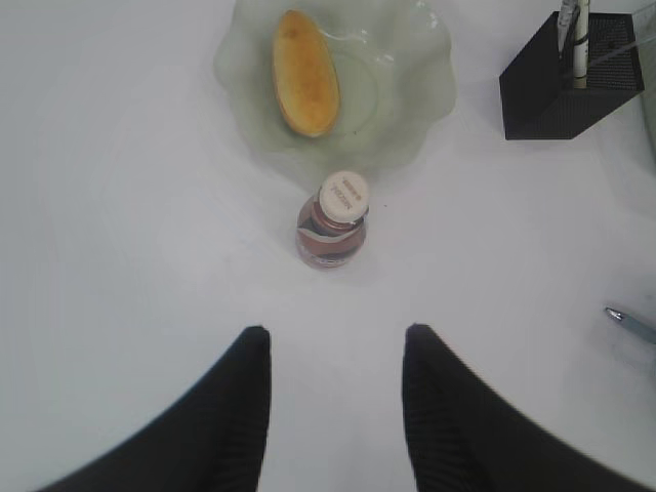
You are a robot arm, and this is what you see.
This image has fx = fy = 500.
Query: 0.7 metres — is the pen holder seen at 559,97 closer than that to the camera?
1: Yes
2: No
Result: 1
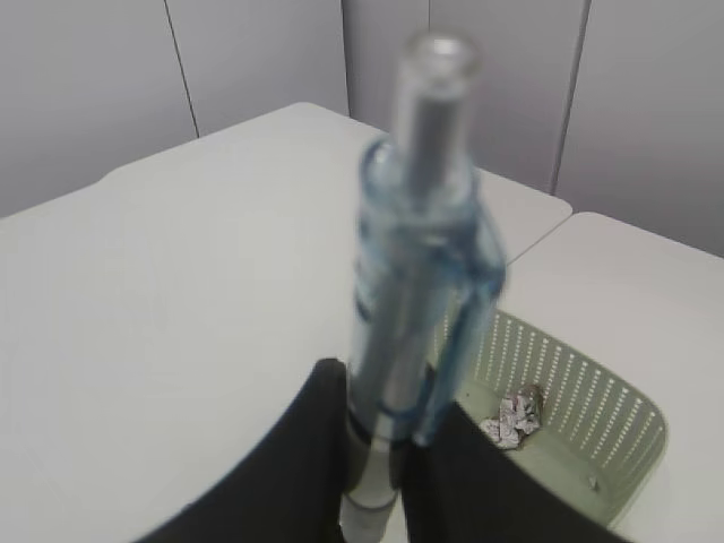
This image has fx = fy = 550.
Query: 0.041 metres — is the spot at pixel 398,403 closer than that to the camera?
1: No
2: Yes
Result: 1
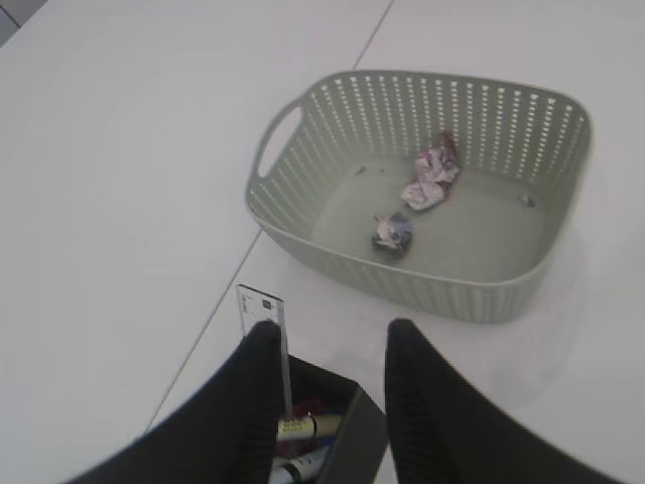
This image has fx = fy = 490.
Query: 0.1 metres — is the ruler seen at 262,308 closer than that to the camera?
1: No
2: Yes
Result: 1
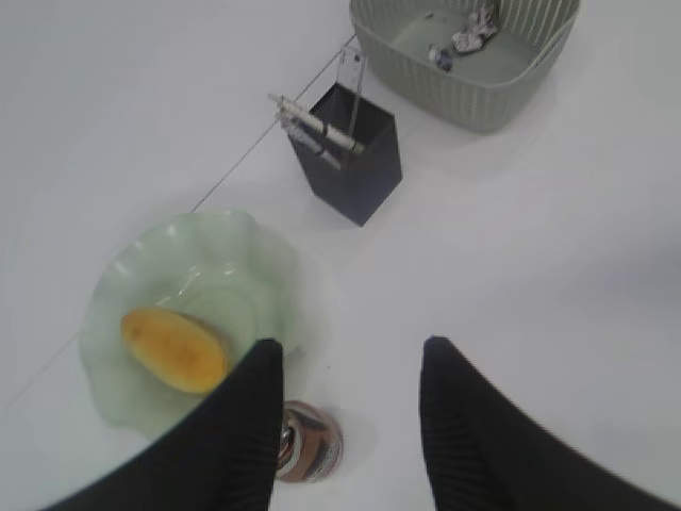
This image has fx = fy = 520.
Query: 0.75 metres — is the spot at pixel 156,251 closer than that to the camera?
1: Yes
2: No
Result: 1
